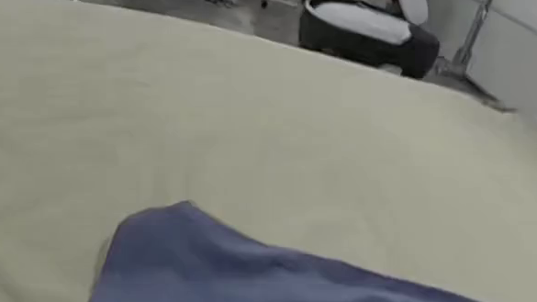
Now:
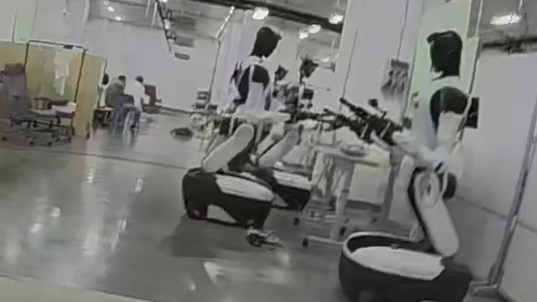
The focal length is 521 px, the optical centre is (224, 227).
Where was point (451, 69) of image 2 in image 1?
out of view
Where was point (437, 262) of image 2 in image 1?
[404, 27]
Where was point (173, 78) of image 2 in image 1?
out of view
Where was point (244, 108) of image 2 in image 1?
out of view
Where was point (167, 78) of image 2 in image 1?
out of view
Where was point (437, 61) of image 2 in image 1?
out of view
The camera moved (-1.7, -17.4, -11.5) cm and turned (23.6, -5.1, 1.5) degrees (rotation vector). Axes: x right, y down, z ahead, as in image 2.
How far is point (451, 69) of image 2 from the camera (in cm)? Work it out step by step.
Same point in image 1: out of view, so can't triangulate
Estimated depth ≈ 256.9 cm
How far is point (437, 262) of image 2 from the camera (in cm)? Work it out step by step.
Same point in image 1: (404, 27)
Lens distortion: too large to triangulate
Estimated depth ≈ 264.9 cm
